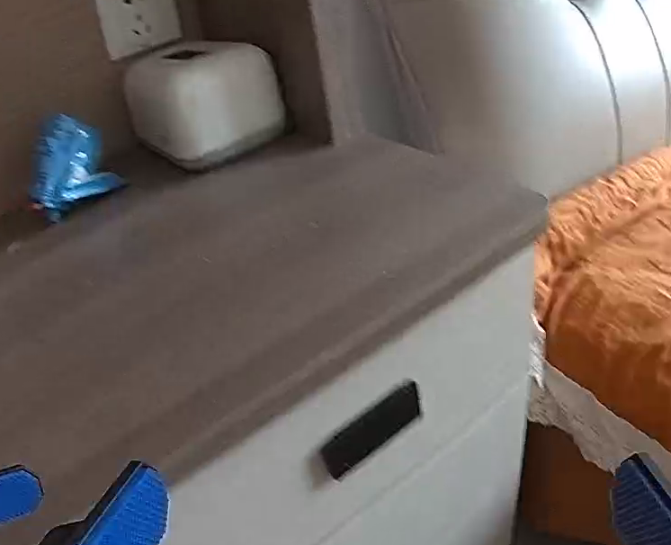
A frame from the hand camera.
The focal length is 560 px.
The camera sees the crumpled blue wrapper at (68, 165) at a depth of 44 cm.
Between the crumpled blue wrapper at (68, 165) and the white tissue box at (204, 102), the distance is 13 cm.
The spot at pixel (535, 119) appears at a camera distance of 64 cm.
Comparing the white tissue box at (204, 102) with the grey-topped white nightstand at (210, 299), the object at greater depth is the white tissue box.
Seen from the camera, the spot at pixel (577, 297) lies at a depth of 65 cm.
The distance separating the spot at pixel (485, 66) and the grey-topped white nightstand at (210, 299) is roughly 46 cm.
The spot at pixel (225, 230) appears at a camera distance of 38 cm.
